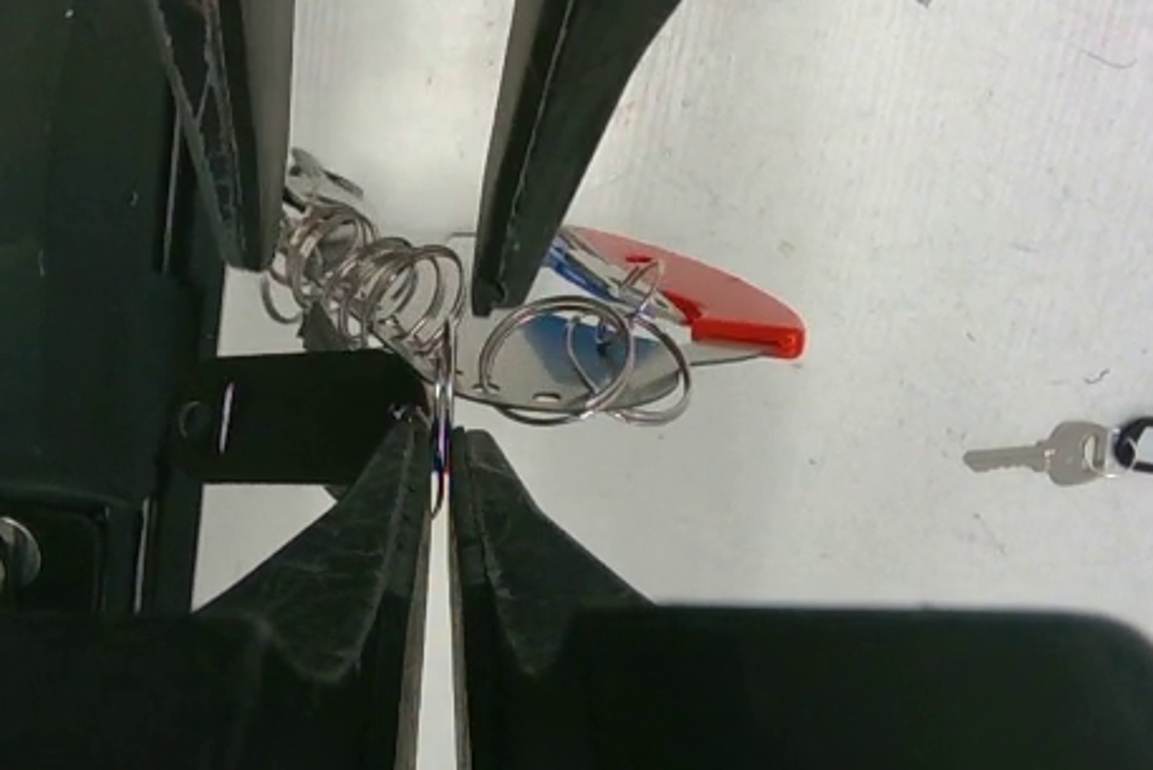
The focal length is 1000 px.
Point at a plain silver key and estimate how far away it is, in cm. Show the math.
Position in the image: (1078, 453)
Edge pixels: (965, 454), (1111, 454)
Size in pixels = 1111 - 965 = 146 px
Actual size ≈ 5.5 cm
Distance from the camera = focal length × actual size / size in pixels = 1000 × 5.5 / 146 = 37.7 cm
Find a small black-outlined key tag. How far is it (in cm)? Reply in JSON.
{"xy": [1151, 443], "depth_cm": 36.6}
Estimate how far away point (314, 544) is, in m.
0.096
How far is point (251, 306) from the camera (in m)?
0.353
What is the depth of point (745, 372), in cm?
36.1
